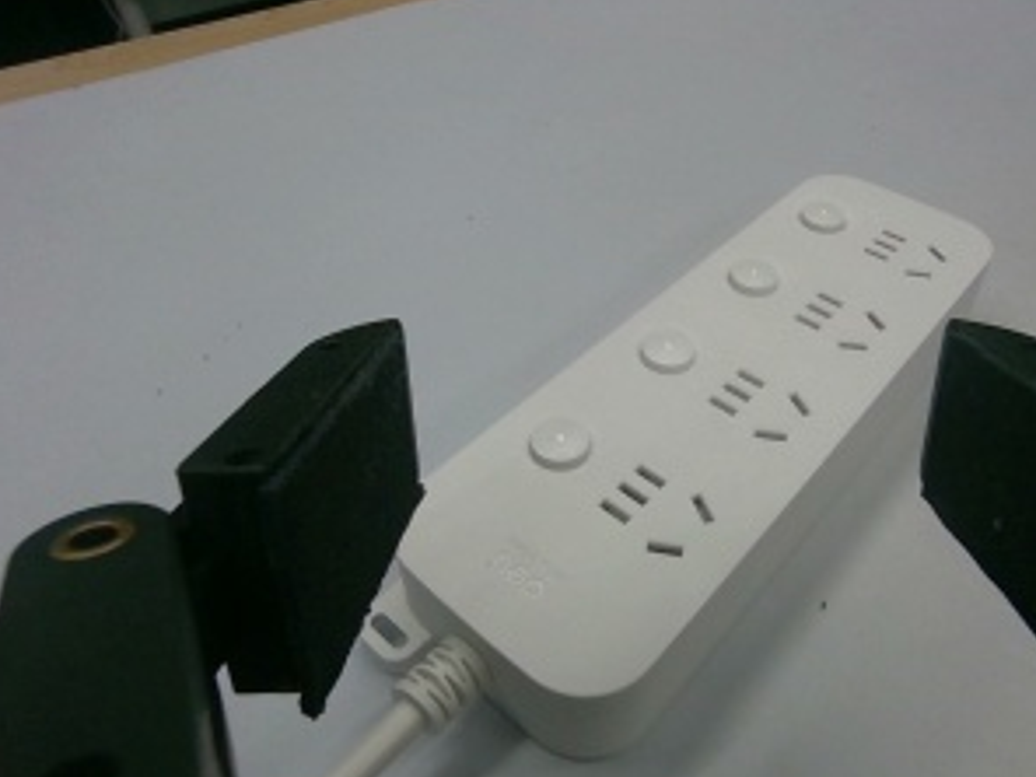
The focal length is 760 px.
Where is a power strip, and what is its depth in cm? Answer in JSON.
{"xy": [610, 519], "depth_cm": 16.7}
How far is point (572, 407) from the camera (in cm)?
19.0
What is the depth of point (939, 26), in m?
0.455
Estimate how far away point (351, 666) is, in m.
0.176
